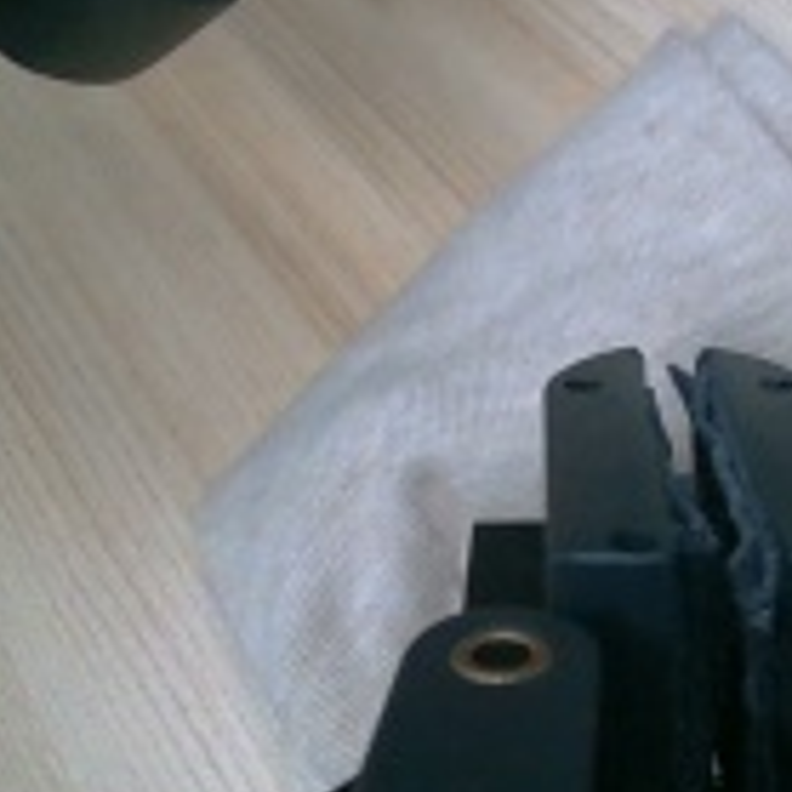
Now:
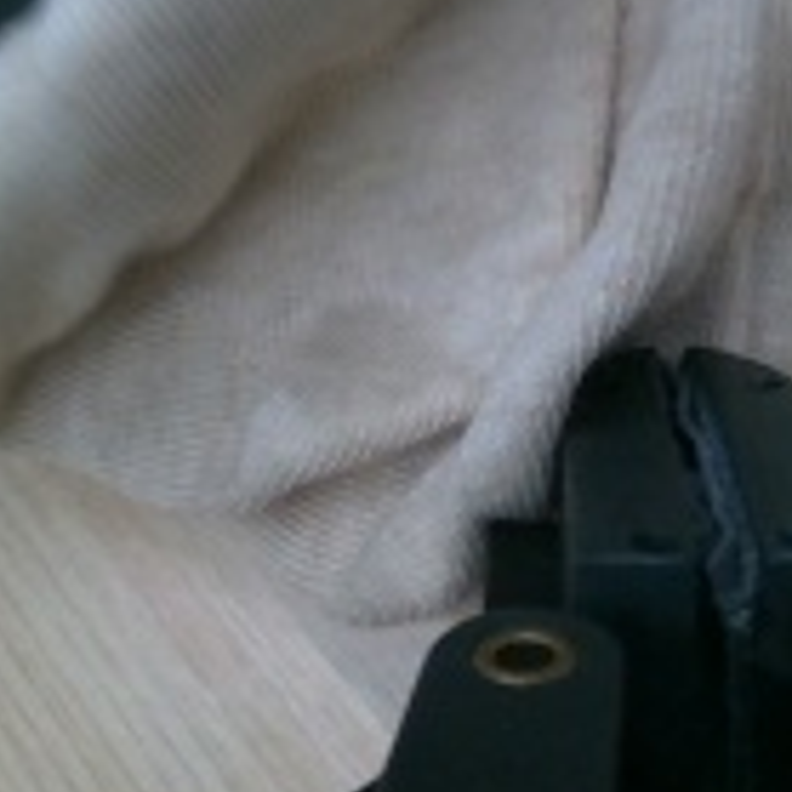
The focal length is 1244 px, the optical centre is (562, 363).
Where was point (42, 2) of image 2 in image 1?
moved
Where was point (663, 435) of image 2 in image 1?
on the gripper
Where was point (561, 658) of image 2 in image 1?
on the gripper
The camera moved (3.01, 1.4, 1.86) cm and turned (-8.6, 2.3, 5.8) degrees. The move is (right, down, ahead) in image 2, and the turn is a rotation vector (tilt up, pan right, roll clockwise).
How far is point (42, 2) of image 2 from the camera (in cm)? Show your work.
In image 1: it moved, so can't triangulate
Estimated depth ≈ 8.7 cm
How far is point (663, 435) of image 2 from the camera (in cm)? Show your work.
In image 1: it moves with the camera, so can't triangulate
Estimated depth ≈ 8.1 cm
